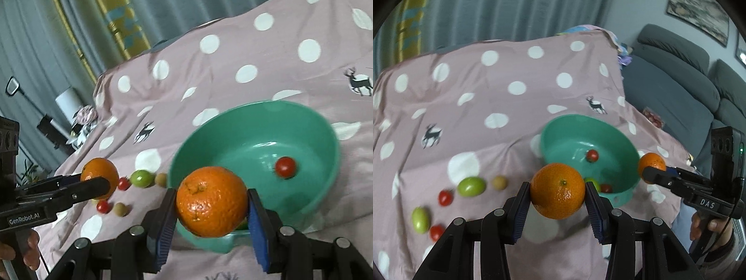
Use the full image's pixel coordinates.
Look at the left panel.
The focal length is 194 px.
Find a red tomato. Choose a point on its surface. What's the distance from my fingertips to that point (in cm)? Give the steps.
Where the fingertips would meet: at (215, 198), depth ≈ 12.9 cm
Red tomato: at (286, 167), depth ≈ 24.4 cm
Ahead = object depth - fingertip depth = 24.4 - 12.9 = 11.5 cm
Right of the fingertips ≈ 9.5 cm
Down from the fingertips ≈ -0.8 cm
Total distance = sqrt(ahead^2 + right^2 + down^2) = sqrt(11.5^2 + 9.5^2 + (-0.8)^2) = 14.9 cm
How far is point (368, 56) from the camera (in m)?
0.321
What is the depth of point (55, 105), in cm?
126.8
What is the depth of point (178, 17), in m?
0.897
